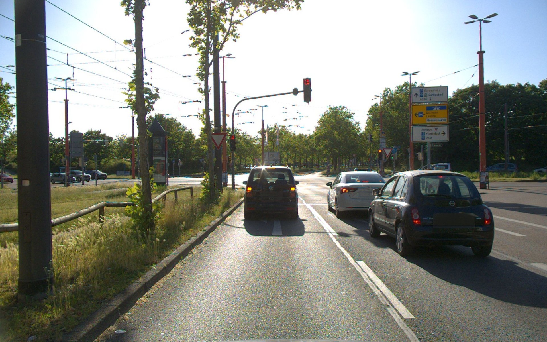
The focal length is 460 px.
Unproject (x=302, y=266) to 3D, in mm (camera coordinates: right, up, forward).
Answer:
(392, -1501, 7420)

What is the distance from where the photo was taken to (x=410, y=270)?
23.9ft

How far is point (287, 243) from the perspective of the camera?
9634 millimetres

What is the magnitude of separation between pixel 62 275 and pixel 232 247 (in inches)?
165

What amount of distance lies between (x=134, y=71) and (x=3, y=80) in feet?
104

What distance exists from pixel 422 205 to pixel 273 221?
6.29 metres

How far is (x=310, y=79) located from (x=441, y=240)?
16.1 m

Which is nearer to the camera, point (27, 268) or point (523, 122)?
point (27, 268)

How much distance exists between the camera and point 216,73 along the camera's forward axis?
20612 millimetres

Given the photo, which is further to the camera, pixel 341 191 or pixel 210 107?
pixel 210 107

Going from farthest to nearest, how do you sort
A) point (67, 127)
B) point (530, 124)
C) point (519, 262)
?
1. point (530, 124)
2. point (67, 127)
3. point (519, 262)

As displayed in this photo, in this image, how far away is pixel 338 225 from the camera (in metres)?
12.9

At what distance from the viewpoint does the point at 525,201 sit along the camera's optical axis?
21.8m

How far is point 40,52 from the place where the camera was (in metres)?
4.84

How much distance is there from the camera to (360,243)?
9.58 metres

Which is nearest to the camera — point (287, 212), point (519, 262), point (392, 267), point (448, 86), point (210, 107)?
point (392, 267)

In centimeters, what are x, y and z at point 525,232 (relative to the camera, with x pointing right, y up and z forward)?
(612, -152, 1136)

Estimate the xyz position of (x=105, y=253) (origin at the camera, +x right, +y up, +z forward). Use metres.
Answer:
(-2.55, -1.20, 6.80)

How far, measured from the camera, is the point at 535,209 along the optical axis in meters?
17.6

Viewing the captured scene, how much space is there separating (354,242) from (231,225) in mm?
4233

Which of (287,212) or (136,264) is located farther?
(287,212)

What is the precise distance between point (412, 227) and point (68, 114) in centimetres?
5643

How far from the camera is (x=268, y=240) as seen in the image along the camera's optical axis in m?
10.1
